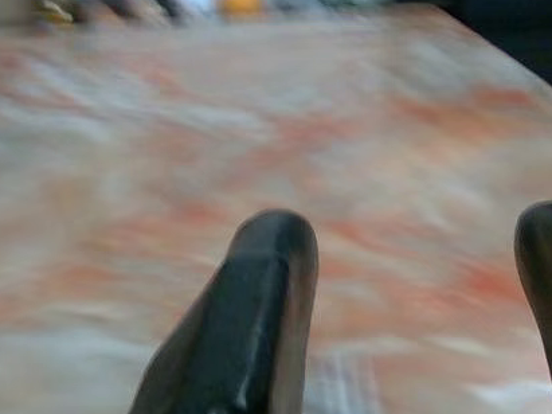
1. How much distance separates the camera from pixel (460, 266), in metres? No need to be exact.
About 0.28 m
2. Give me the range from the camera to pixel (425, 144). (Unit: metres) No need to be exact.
About 0.41 m
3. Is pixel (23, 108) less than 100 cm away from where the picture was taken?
Yes
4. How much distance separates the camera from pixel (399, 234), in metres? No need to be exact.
About 0.31 m
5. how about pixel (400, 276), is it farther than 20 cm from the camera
Yes
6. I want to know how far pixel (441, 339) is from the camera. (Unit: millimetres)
About 238 mm
